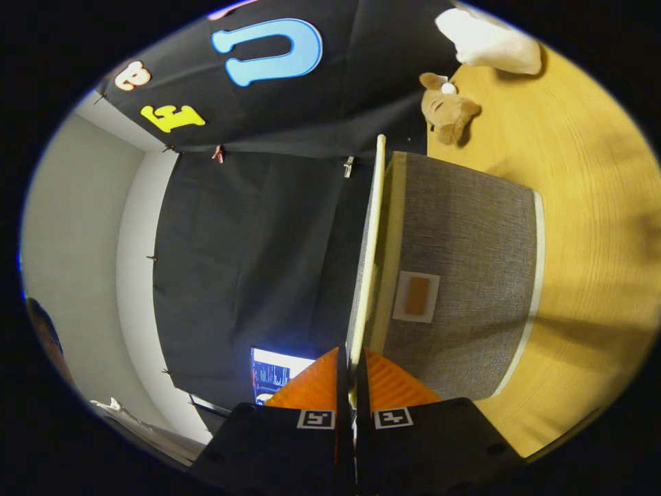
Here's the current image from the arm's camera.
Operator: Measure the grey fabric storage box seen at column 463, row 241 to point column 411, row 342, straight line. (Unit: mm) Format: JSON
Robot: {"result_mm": 98}
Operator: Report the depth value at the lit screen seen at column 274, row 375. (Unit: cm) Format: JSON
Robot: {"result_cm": 87.7}
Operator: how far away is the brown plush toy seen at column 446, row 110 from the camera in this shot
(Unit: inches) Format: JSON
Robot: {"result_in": 11.8}
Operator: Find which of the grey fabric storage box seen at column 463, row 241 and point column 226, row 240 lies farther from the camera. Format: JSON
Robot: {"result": "point column 226, row 240"}
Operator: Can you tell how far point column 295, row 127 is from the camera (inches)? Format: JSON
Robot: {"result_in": 34.6}
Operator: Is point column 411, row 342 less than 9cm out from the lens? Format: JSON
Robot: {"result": false}
